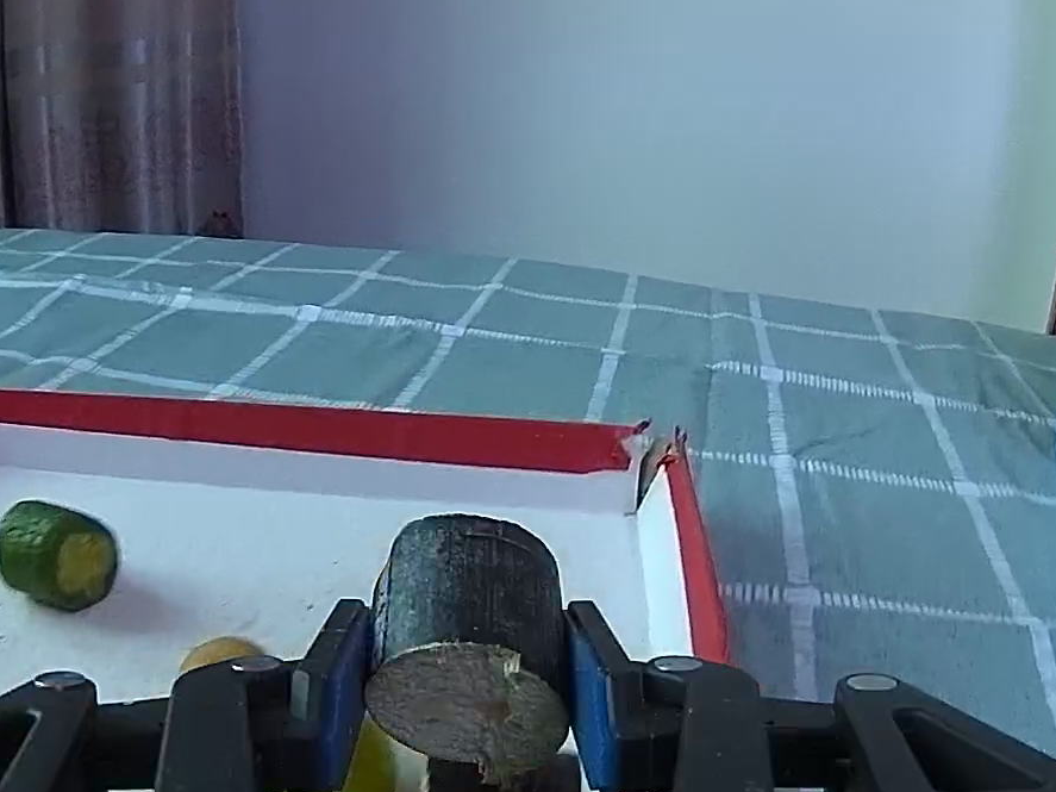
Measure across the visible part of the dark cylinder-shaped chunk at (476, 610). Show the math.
Real size ~ 3.9 cm
Edges: (462, 761), (485, 517)
Size in the image = sqrt((485 - 462)**2 + (761 - 517)**2) = 245 px
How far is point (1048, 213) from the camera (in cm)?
86.4
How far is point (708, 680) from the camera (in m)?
0.094
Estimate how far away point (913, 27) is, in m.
0.880
